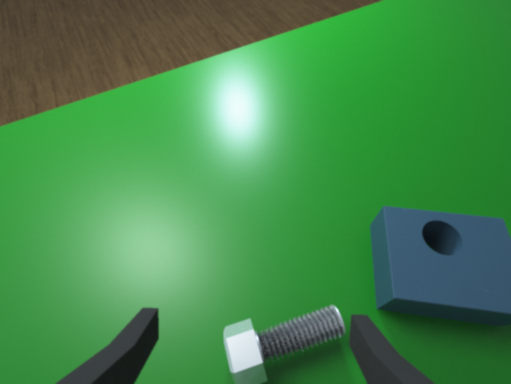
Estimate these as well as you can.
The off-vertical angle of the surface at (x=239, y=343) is 90 deg.
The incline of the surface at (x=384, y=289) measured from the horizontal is 90 deg.
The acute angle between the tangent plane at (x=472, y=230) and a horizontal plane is 0 deg.
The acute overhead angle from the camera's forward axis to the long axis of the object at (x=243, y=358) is 75 deg.
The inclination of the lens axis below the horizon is 57 deg.
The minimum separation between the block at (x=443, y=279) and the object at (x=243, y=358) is 0.03 meters.
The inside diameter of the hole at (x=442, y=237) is 0.03 meters.
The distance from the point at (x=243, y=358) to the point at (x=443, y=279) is 0.13 meters.
